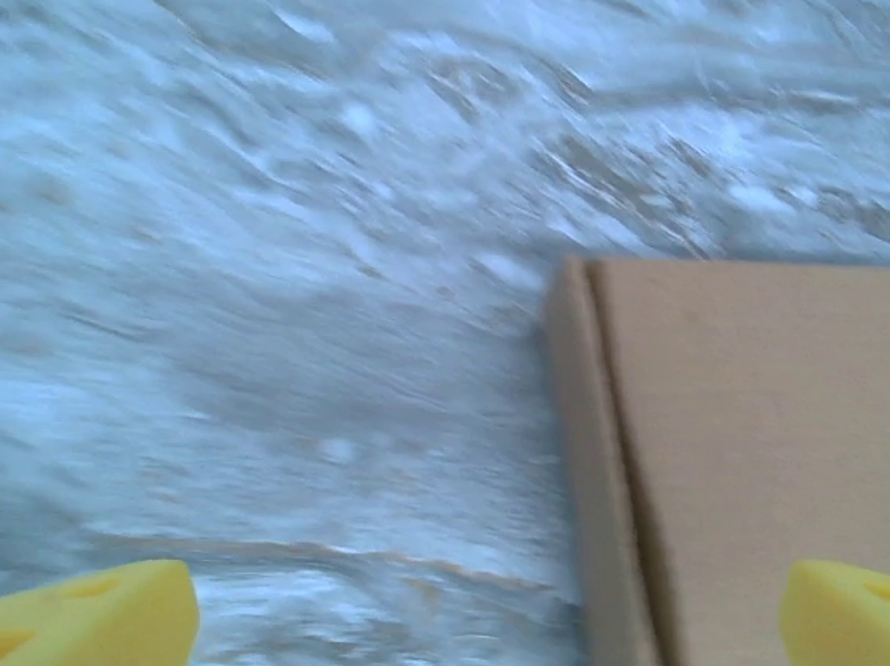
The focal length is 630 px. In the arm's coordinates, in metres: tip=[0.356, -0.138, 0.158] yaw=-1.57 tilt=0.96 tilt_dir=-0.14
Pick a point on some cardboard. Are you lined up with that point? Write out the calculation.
Cardboard: at (767, 416)
Where the gripper would land if lowered vertically: (409, 655)
Gap right in the image ~ 0.117 m
Gap up in the image ~ 0.074 m
Image right, in the arm's axes = (cos(yaw), sin(yaw)) = (cos(-1.57), sin(-1.57)) = (0.001, -1.000)
Image up, in the arm's axes = (-sin(yaw), cos(yaw)) = (1.000, 0.001)
Move = gap right * image right + gap up * image up = 0.117 * (0.001, -1.000) + 0.074 * (1.000, 0.001) = (0.074, -0.117) m
Target = tip + move = (0.356, -0.138) + (0.074, -0.117) = (0.430, -0.255) m
Distance to move = sqrt(0.074**2 + (-0.117)**2) = 0.138 m
Lined up (within 0.02 m)? 0.138 >= 0.02, so no
